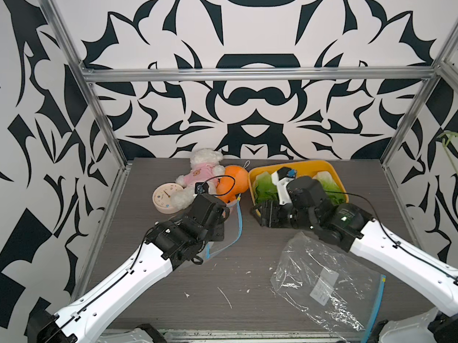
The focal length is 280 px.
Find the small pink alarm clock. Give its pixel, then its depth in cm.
(162, 202), 105.1 cm
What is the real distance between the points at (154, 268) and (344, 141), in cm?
100.6
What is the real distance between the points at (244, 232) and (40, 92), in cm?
69.5
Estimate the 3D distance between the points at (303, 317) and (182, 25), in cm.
95.5
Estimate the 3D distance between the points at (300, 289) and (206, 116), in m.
0.726
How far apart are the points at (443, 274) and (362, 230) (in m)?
0.134
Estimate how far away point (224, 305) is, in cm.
84.7
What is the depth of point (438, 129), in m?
0.959
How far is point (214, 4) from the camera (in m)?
0.809
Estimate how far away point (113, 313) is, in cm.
44.1
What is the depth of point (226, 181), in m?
1.079
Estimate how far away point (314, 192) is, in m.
0.537
